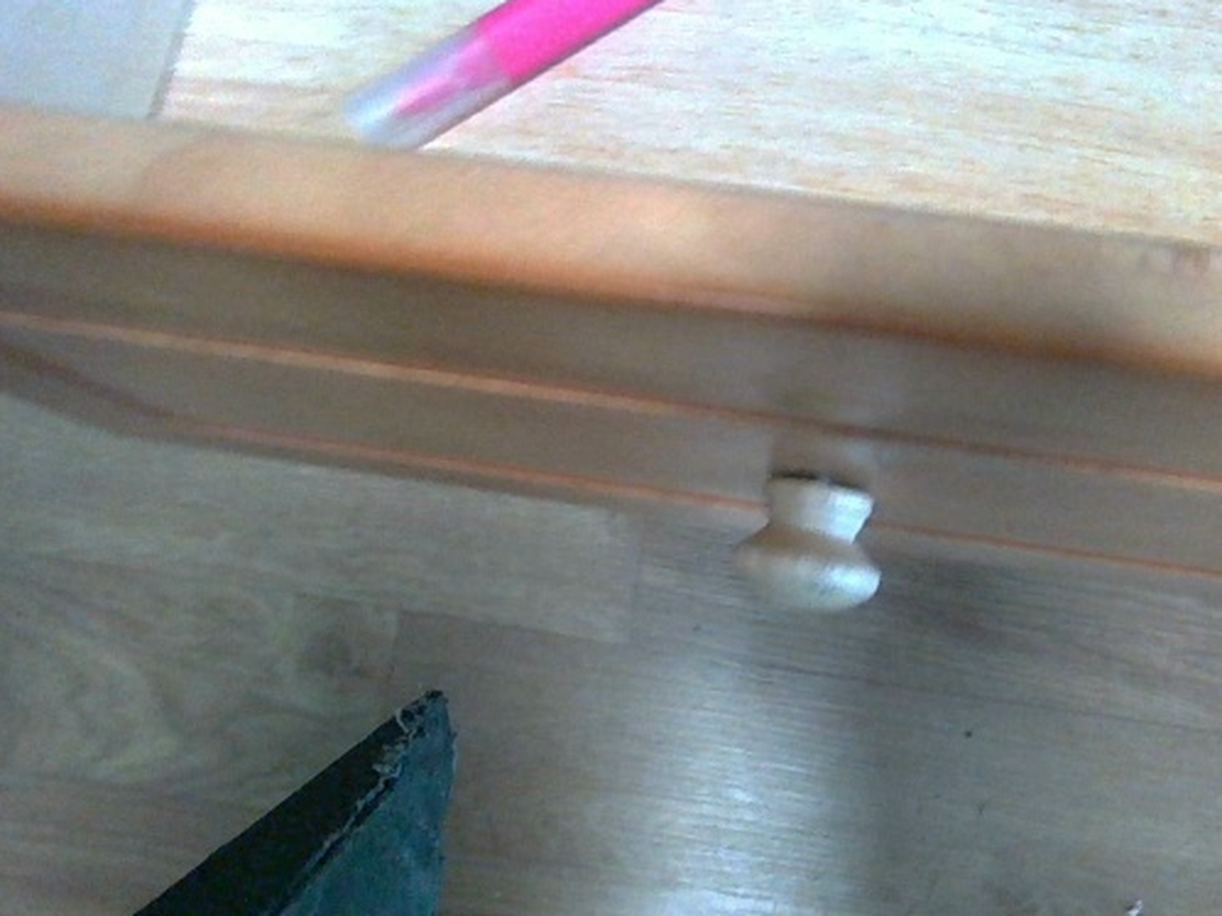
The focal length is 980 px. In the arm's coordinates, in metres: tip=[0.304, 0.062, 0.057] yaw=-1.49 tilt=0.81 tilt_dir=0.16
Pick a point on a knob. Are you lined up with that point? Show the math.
Knob: at (806, 542)
Going straight down, the gripper lands at: (829, 770)
Offset right in the image ≈ -0.004 m
Offset up in the image ≈ 0.031 m
Image right, in the arm's axes = (cos(yaw), sin(yaw)) = (cos(-1.49), sin(-1.49)) = (0.081, -0.997)
Image up, in the arm's axes = (-sin(yaw), cos(yaw)) = (0.997, 0.081)
Move = offset right × image right + offset up × image up = -0.004 × (0.081, -0.997) + 0.031 × (0.997, 0.081) = (0.031, 0.006) m
Goal = tip + move = (0.304, 0.062) + (0.031, 0.006) = (0.335, 0.068) m
Distance to move = √(0.031² + 0.006²) = 0.032 m
Lined up (within 0.02 m)? 0.032 ≥ 0.02, so no
